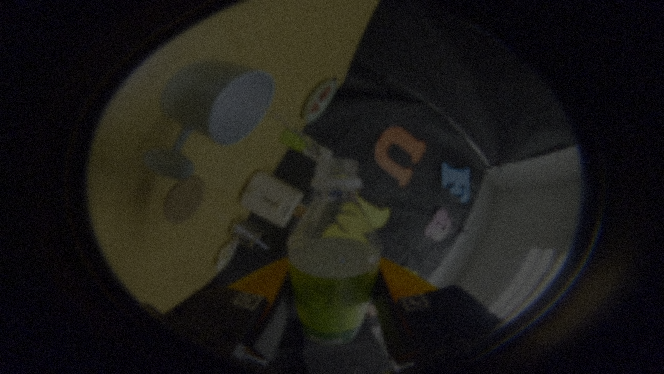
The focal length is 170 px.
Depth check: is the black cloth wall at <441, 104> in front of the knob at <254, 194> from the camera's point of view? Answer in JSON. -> {"answer": false}
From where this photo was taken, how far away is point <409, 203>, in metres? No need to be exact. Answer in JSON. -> {"answer_m": 0.87}
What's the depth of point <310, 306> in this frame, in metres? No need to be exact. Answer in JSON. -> {"answer_m": 0.09}
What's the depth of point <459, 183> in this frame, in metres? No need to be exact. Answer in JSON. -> {"answer_m": 0.95}
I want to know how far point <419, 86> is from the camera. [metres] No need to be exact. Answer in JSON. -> {"answer_m": 0.69}
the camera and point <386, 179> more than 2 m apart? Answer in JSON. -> {"answer": false}
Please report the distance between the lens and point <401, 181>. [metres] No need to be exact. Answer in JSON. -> {"answer_m": 0.84}
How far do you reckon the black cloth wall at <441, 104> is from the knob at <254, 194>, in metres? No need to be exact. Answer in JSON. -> {"answer_m": 1.12}
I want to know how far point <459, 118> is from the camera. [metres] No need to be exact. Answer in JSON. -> {"answer_m": 0.77}
